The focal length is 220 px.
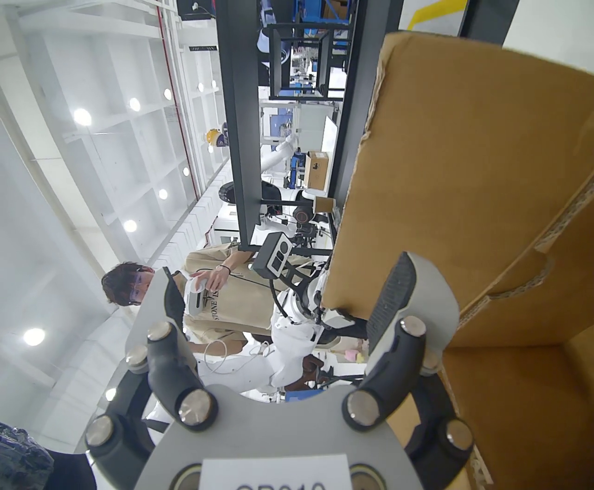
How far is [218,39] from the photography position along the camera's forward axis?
0.44 m

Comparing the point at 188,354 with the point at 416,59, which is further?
the point at 416,59

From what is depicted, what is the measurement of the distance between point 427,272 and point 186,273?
3.182ft

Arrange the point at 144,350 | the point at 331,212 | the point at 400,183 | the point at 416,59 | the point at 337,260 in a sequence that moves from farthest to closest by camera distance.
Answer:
the point at 331,212, the point at 337,260, the point at 400,183, the point at 416,59, the point at 144,350

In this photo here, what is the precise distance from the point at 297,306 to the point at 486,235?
26.7 cm

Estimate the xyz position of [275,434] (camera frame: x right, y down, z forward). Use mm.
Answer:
(-4, 46, 55)

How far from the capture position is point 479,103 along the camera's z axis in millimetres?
120

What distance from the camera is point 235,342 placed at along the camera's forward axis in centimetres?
88.5

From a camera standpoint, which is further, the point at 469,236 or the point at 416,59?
the point at 469,236

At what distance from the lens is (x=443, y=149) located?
138 millimetres

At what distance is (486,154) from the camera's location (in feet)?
0.43

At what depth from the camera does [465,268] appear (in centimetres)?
17.6

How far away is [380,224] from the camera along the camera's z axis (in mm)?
180

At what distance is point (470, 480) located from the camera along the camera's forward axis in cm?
15.2

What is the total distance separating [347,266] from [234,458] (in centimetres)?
17.6

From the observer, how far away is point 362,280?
0.708ft

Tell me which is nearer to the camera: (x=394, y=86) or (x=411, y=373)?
(x=411, y=373)

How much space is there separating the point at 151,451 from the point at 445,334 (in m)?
0.10

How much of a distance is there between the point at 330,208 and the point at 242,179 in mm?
366

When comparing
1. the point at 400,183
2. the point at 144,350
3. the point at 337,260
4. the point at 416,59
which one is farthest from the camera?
the point at 337,260

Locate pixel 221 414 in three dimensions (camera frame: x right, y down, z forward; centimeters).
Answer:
(-1.8, 4.4, 5.9)

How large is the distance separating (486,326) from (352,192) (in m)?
0.17

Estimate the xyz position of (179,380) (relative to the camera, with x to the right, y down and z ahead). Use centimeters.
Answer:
(-3.3, 3.9, 6.5)
